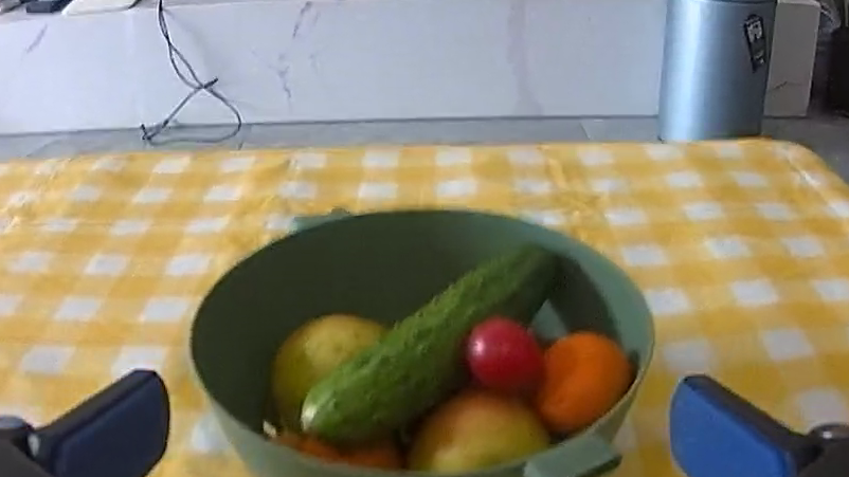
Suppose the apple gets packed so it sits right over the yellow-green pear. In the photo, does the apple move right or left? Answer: Left.
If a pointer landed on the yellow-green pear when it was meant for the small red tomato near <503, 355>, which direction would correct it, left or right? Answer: Right.
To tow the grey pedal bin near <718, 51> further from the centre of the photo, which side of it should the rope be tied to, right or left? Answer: Right.
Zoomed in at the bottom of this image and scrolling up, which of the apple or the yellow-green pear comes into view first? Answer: The apple.
